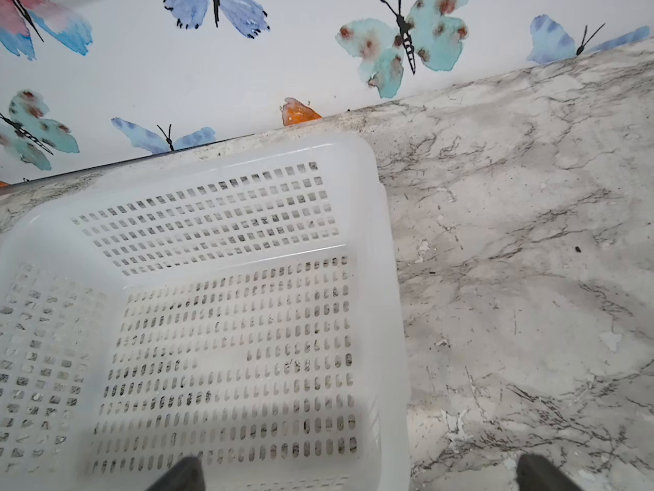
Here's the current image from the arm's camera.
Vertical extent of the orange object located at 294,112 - 0.7 inches.
